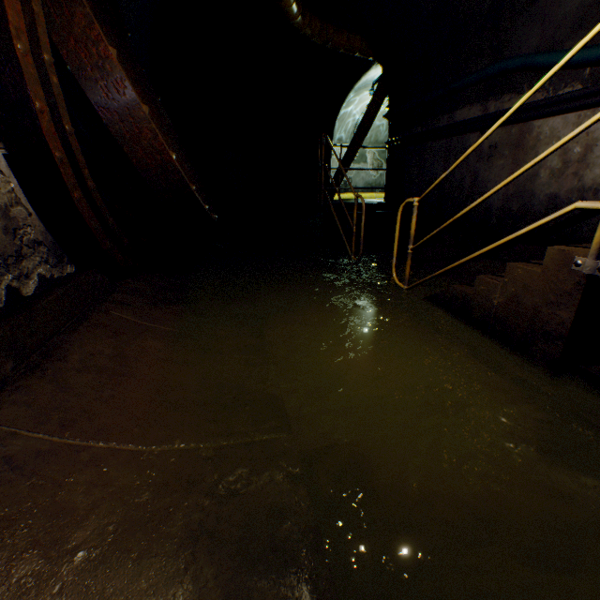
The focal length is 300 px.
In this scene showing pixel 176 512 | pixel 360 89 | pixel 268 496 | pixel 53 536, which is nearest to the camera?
pixel 53 536

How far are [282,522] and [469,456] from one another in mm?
1071

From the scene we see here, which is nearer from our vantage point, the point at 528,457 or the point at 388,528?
the point at 388,528

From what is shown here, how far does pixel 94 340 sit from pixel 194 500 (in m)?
1.30

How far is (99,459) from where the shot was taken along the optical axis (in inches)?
50.9

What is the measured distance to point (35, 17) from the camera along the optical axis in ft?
5.32

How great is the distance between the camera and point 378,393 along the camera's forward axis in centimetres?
210

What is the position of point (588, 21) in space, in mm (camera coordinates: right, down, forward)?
(2586, -2502, 2691)

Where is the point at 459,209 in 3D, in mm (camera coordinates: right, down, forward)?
(2362, -1337, 4434)

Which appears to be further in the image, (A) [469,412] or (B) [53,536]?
(A) [469,412]

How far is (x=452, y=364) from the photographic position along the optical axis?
2432 millimetres

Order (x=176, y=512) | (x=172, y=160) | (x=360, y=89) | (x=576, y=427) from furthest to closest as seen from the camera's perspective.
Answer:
1. (x=360, y=89)
2. (x=172, y=160)
3. (x=576, y=427)
4. (x=176, y=512)

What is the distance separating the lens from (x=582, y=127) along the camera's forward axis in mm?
1630

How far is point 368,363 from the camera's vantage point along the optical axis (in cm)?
245

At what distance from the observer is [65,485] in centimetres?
115

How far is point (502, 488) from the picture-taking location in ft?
4.72

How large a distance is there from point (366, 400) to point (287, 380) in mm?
590

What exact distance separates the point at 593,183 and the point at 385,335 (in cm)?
239

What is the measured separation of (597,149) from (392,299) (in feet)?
7.55

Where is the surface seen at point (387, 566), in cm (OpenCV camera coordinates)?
(34, 102, 115)

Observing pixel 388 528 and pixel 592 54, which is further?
pixel 592 54

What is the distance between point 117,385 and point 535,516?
85.6 inches

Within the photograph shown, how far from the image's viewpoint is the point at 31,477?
3.70 ft
